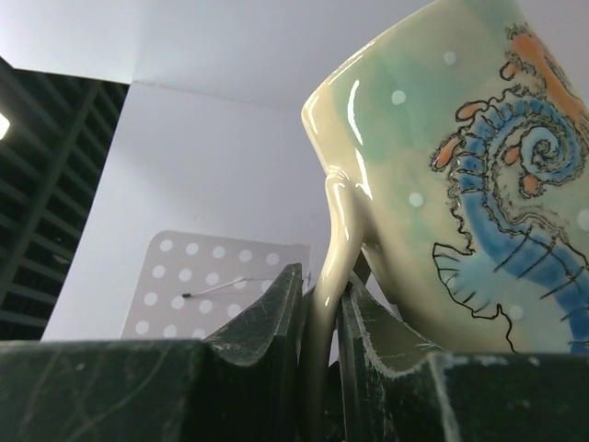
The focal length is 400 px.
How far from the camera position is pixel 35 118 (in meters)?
2.910

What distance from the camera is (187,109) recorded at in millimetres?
914

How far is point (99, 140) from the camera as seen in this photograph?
135.48 inches

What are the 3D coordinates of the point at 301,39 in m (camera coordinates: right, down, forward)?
(0.013, -0.316, 0.699)

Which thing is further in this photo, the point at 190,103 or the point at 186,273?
the point at 190,103

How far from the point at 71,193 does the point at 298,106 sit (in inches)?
118.23

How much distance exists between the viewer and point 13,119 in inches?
109.26

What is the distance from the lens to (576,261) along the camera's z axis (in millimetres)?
111

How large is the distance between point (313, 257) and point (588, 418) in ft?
2.564

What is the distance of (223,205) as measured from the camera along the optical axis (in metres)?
0.847

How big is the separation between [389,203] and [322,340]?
1.83 inches

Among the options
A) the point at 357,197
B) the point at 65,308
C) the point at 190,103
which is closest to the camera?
the point at 357,197

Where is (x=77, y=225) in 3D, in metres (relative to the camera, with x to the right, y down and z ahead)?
(-1.785, 0.036, 3.430)

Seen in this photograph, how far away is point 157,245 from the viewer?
25.61 inches

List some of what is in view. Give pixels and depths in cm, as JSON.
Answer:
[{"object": "blue seahorse", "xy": [525, 222], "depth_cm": 11.2}]

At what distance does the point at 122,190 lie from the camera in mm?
854

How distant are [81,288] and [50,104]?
2744 mm

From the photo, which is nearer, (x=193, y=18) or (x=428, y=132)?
(x=428, y=132)
